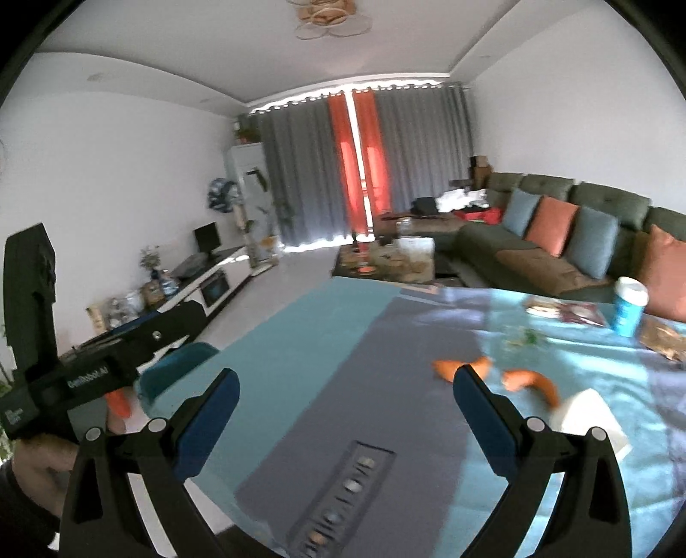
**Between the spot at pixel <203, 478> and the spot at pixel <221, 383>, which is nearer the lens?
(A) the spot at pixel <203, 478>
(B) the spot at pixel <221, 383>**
B

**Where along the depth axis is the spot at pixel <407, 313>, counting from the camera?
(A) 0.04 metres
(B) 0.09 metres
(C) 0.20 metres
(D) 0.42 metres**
D

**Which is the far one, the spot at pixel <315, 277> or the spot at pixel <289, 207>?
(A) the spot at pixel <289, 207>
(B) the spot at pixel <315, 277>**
A

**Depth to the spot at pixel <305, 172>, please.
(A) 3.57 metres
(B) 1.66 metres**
A

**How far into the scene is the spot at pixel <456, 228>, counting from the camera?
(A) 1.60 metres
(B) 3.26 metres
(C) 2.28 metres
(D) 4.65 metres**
C

